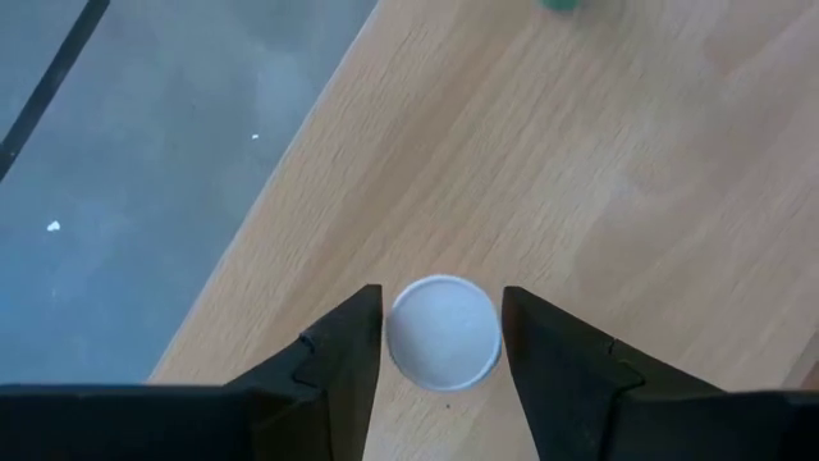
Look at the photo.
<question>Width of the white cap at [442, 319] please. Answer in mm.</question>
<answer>26 millimetres wide.</answer>
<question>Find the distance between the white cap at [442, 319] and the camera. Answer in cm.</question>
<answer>About 9.6 centimetres from the camera.</answer>
